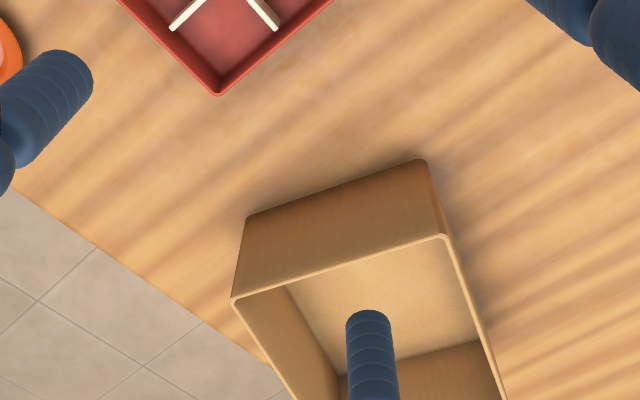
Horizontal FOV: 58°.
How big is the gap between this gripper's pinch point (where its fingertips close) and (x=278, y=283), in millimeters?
397

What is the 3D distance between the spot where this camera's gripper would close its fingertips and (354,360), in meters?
0.069

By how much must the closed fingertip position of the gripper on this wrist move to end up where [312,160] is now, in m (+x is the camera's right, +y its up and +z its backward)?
(-0.009, 0.028, -0.469)

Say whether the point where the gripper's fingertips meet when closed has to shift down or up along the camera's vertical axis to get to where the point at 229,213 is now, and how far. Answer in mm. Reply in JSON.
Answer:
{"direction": "down", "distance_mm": 31}

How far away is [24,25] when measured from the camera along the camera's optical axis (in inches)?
21.86

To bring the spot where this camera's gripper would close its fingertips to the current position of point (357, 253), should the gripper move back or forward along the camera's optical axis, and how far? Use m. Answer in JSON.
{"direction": "forward", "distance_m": 0.372}

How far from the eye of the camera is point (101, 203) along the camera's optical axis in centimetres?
66.9

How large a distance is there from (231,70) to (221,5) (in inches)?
2.47

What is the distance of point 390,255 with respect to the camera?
0.703m

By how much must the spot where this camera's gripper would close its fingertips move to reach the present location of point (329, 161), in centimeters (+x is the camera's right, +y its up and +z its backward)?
(0.9, 2.7, -47.0)

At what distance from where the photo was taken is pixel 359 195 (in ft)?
2.017

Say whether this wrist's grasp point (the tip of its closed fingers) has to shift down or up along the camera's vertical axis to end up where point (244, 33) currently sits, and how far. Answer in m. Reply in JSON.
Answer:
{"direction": "up", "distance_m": 0.144}

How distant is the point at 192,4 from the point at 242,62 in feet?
0.254

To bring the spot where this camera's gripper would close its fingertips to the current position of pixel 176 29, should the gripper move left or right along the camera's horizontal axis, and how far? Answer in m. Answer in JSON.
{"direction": "left", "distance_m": 0.137}

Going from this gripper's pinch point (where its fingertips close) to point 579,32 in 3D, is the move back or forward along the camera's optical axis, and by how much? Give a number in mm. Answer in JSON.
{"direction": "back", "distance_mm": 57}

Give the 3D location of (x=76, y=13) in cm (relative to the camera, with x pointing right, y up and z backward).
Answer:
(-23.0, 17.6, -54.9)

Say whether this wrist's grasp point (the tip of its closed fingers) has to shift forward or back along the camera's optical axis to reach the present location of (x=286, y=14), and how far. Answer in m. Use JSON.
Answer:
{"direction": "forward", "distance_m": 0.377}

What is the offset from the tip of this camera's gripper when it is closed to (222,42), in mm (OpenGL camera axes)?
(-95, 136, -392)

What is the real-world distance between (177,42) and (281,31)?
97 millimetres

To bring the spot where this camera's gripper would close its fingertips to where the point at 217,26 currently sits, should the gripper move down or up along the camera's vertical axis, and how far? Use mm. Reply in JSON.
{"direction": "up", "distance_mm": 149}
